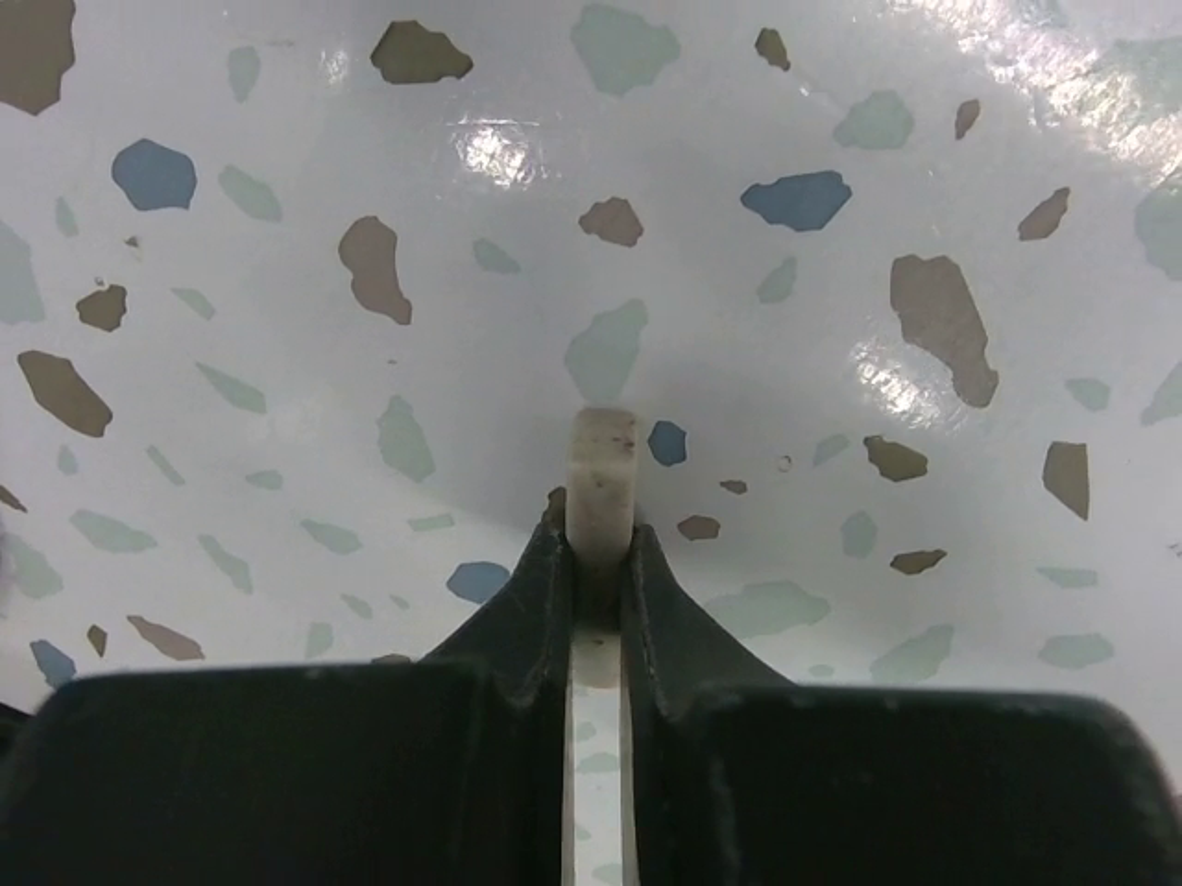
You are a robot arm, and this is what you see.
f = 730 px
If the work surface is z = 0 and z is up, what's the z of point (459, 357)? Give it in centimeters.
Point (459, 357) is 0.0 cm above the work surface.
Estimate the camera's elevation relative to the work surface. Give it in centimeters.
The lens's height over the work surface is 11.9 cm.
